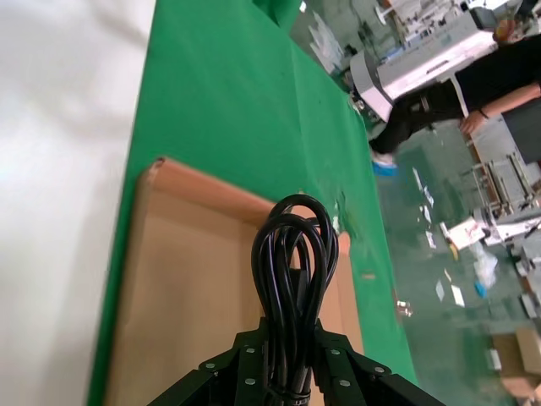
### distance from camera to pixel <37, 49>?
29.9 cm.

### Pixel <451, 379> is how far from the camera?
Somewhere near 264.9 cm.

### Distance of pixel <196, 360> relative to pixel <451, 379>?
It comes to 306.0 cm.

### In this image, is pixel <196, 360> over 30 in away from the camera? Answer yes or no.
No.

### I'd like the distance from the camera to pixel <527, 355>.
Estimated at 318.3 cm.

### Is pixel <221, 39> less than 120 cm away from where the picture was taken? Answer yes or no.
Yes.

